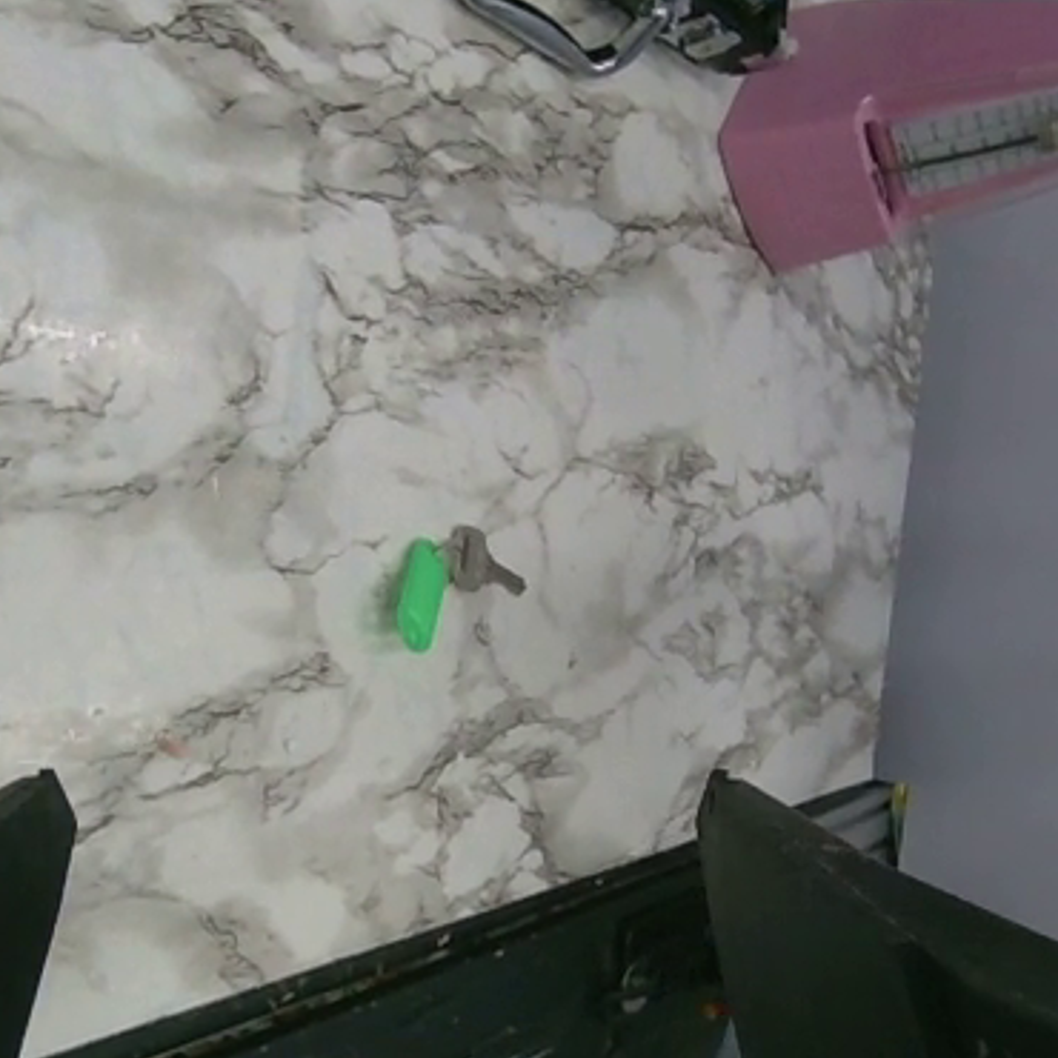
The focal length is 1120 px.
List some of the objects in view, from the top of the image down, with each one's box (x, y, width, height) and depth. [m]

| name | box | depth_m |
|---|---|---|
| small metal key | [446, 526, 80, 69] | 0.447 |
| green capsule | [395, 540, 54, 112] | 0.419 |

